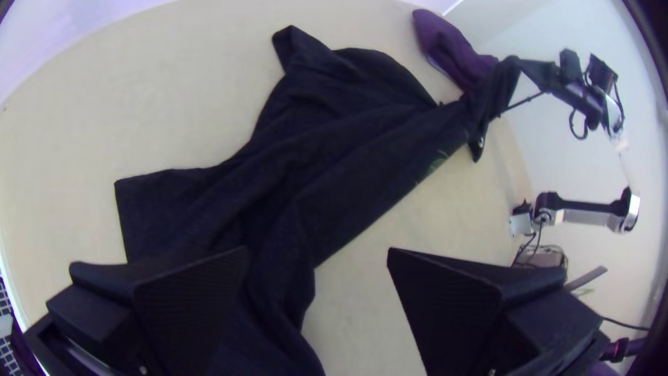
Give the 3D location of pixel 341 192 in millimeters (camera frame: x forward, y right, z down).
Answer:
(277, 28, 0)

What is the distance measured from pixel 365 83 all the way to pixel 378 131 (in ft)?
0.235

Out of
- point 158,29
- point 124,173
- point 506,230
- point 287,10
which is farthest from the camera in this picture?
point 506,230

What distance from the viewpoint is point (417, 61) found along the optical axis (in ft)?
1.373

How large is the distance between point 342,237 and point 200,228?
0.505ft

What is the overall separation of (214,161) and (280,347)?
0.685 ft

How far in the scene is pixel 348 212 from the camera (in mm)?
279

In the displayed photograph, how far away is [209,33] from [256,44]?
71 mm

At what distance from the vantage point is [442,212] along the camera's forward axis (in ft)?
1.152

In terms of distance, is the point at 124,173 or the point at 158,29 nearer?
the point at 124,173

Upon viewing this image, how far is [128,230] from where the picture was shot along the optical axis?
0.594 feet

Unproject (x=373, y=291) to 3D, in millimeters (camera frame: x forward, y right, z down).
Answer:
(277, 70, 124)

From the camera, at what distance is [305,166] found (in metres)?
0.266

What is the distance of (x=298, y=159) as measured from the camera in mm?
259

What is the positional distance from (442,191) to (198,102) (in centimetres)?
38.0

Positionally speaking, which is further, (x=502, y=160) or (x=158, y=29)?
(x=502, y=160)

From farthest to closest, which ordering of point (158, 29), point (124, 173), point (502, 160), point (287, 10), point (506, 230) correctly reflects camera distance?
point (502, 160)
point (506, 230)
point (287, 10)
point (158, 29)
point (124, 173)

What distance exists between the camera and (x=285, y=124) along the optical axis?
261 millimetres

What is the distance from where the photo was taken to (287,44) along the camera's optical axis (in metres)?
0.285

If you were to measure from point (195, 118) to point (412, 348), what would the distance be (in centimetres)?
42.3

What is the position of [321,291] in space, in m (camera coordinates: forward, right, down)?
(0.253, 0.004, 0.111)

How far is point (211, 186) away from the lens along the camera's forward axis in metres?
0.224
